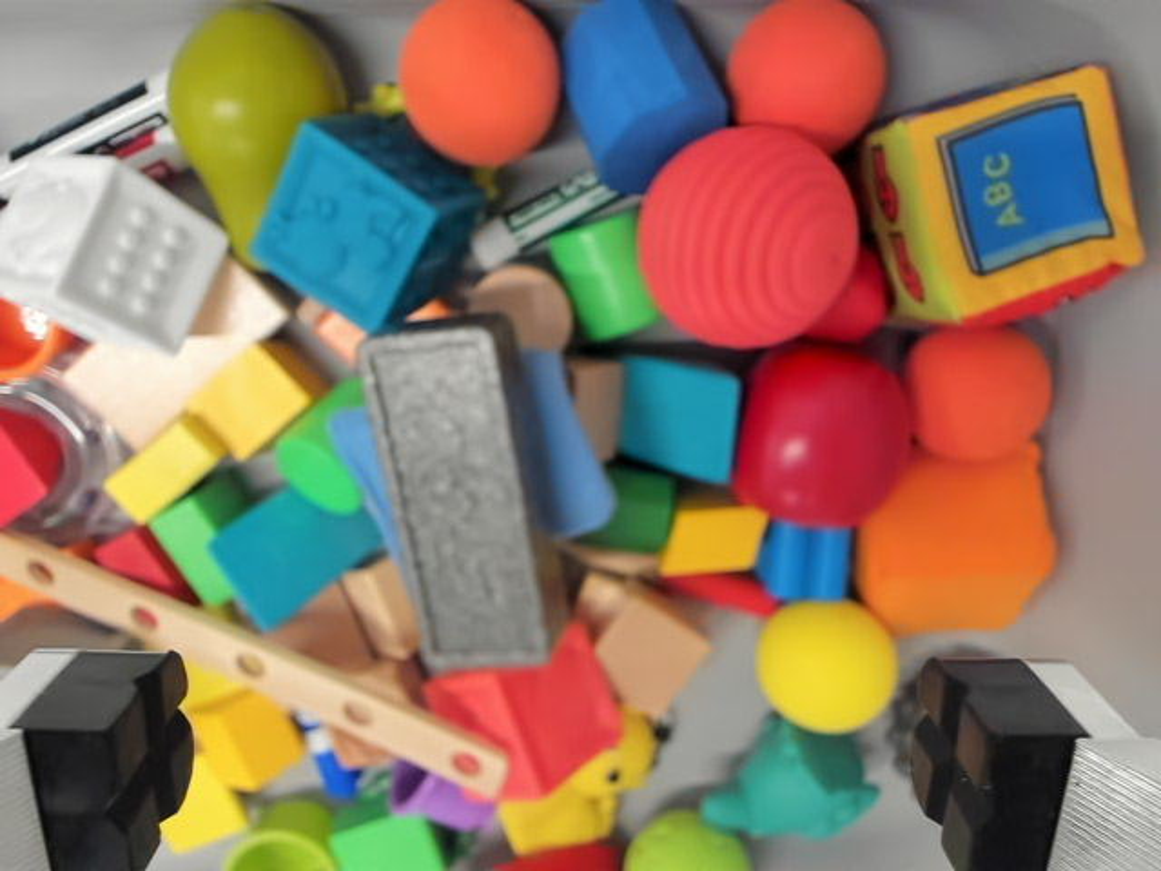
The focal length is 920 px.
Question: Pulling the smooth red ball to centre it in the picture: is the trailing edge its right or left side?
Answer: Right.

Question: Rotate this picture by 180°. Which side is the blue cylinder seen at (566, 445) on relative to the smooth red ball, left or right?
Answer: Right.

